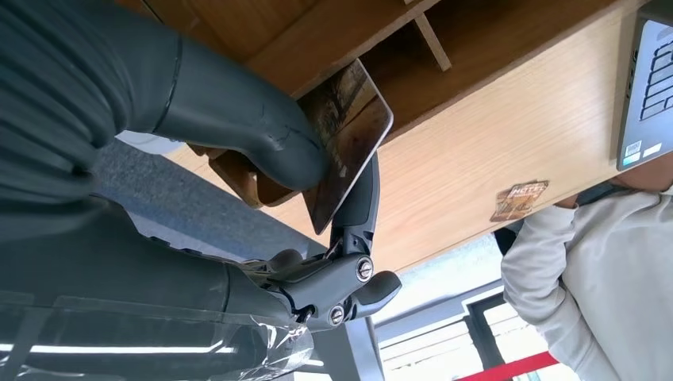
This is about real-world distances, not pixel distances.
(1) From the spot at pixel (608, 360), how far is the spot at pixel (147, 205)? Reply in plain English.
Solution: The spot at pixel (608, 360) and the spot at pixel (147, 205) are 1649 mm apart.
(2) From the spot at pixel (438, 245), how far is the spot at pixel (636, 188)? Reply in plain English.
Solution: The spot at pixel (438, 245) and the spot at pixel (636, 188) are 538 mm apart.
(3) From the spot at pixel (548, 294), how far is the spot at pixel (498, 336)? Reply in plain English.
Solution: The spot at pixel (548, 294) and the spot at pixel (498, 336) are 3151 mm apart.
